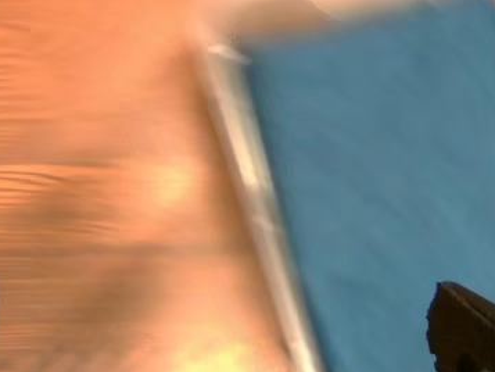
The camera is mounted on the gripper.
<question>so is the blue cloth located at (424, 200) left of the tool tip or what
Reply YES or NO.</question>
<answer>NO</answer>
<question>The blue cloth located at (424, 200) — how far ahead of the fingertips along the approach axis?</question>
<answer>The blue cloth located at (424, 200) lies ahead of the gripper tips, along the gripper axis, by 0.203 metres.</answer>
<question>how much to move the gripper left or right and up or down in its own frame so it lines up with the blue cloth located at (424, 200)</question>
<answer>The alignment correction needed for the blue cloth located at (424, 200) in the gripper's frame is 0.157 metres right and 0.112 metres down.</answer>
